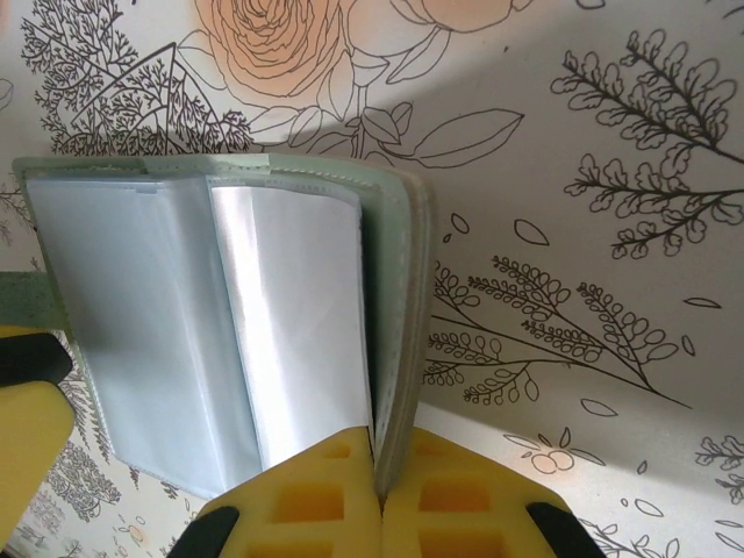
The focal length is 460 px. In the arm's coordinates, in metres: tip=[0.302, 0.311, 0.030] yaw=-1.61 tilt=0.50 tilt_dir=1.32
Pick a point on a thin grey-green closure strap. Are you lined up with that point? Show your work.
Thin grey-green closure strap: pixel (29, 305)
Where the gripper would land: (414, 407)
Gap right in the image ≈ -0.140 m
Gap up in the image ≈ 0.006 m
Image right, in the arm's axes = (cos(yaw), sin(yaw)) = (cos(-1.61), sin(-1.61)) = (-0.039, -0.999)
Image up, in the arm's axes = (-sin(yaw), cos(yaw)) = (0.999, -0.039)
Move = gap right · image right + gap up · image up = -0.140 · (-0.039, -0.999) + 0.006 · (0.999, -0.039) = (0.011, 0.140) m
Target = tip + move = (0.302, 0.311) + (0.011, 0.140) = (0.313, 0.451) m
Length of the move = √(0.011² + 0.140²) = 0.140 m
Lined up (within 0.02 m)? 0.140 ≥ 0.02, so no
